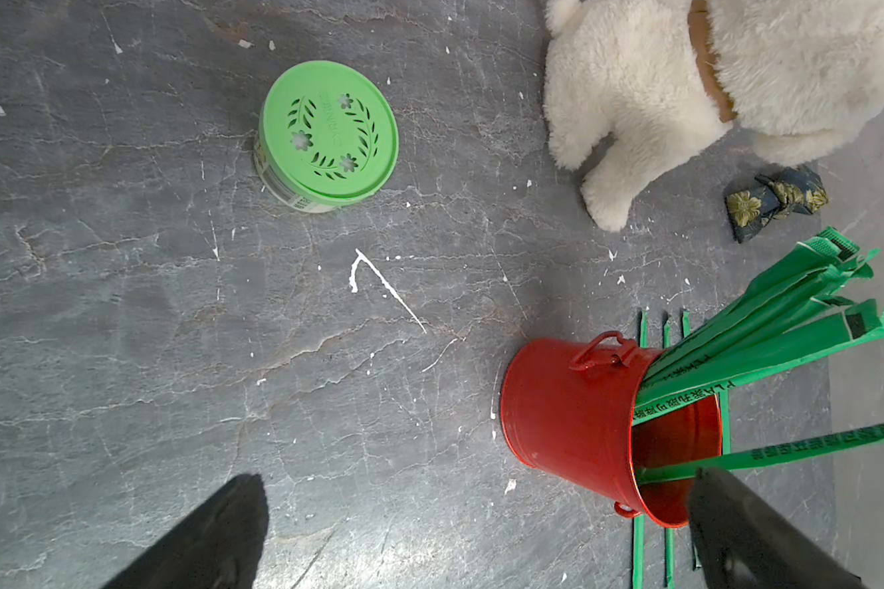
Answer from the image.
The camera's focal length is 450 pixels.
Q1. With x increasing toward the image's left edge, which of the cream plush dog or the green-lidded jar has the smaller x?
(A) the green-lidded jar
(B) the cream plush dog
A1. B

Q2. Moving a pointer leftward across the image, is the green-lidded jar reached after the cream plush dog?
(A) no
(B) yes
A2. B

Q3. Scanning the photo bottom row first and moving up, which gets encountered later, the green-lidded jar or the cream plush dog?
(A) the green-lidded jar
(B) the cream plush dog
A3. B

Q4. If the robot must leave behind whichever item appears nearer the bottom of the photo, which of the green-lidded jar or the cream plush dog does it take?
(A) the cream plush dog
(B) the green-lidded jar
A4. A

